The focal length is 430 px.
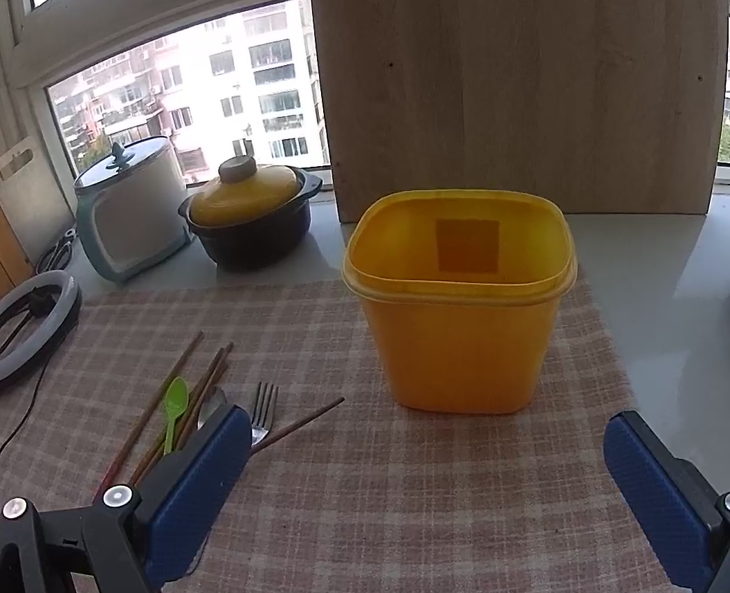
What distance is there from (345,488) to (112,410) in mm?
264

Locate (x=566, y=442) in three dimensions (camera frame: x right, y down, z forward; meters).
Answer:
(0.149, 0.113, 0.282)

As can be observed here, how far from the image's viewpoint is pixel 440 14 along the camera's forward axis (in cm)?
40.5

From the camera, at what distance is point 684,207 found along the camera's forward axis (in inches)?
18.81

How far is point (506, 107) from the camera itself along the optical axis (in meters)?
0.455

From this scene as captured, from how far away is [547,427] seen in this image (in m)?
0.296

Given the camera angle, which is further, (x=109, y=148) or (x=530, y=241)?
(x=109, y=148)

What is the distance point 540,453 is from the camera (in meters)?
0.281

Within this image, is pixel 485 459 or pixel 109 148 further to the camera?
pixel 109 148

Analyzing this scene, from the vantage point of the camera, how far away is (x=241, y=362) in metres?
0.404

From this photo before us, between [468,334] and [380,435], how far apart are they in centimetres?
12.4

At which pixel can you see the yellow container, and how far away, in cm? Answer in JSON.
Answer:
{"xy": [463, 302], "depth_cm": 22.5}

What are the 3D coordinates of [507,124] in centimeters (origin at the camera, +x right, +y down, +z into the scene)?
(17.0, -21.1, 46.7)

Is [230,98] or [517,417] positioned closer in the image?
[517,417]

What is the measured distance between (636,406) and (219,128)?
701 mm

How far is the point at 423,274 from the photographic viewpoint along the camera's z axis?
0.353m

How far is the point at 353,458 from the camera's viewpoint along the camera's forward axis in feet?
1.014

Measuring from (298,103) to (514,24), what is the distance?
349 millimetres

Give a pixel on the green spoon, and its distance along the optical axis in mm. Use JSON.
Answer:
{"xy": [174, 412], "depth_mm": 350}
